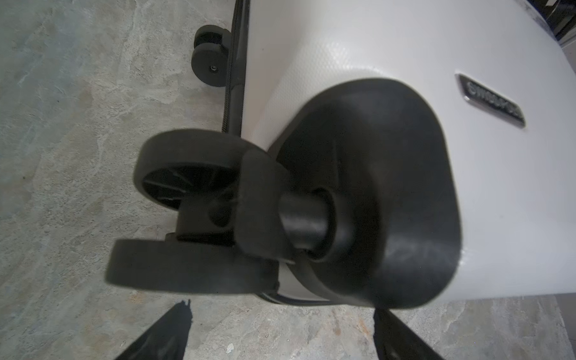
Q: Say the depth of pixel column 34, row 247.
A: around 189mm
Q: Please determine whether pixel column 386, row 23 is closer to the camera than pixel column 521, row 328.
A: yep
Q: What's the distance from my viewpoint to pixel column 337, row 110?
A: around 79mm
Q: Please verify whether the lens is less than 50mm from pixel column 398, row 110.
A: nope
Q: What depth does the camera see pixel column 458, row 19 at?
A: around 134mm
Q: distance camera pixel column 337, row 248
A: around 70mm
